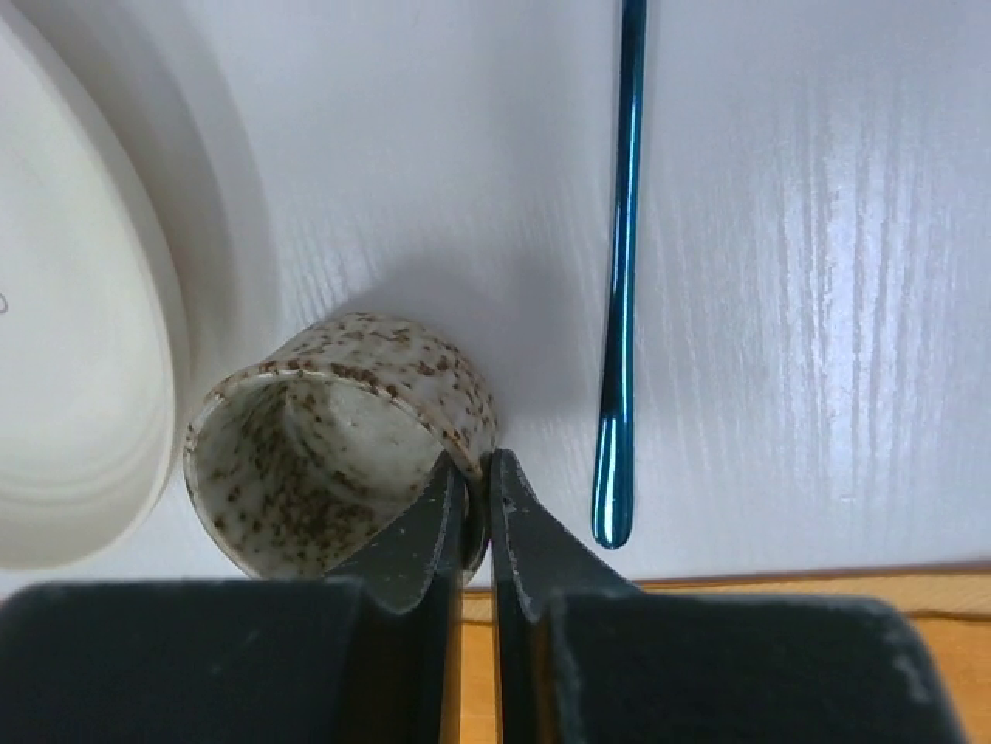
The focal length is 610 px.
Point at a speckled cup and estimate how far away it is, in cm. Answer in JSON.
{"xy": [312, 448], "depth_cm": 17.1}
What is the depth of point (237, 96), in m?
0.14
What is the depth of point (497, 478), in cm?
12.2
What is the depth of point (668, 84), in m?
0.13
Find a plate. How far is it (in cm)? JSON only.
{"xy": [95, 357], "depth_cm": 18.3}
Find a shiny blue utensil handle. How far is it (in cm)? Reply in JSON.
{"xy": [613, 445], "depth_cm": 15.9}
